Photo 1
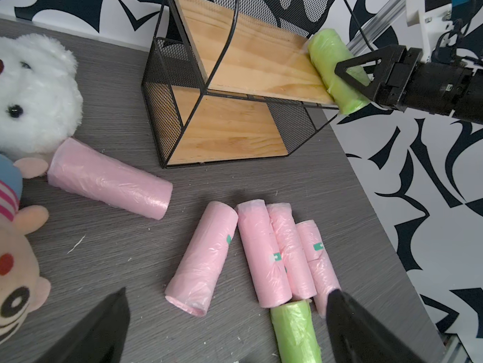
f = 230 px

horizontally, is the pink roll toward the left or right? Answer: left
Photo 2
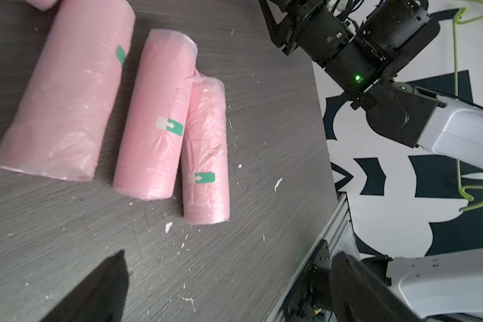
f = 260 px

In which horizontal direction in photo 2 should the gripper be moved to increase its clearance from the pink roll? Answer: right
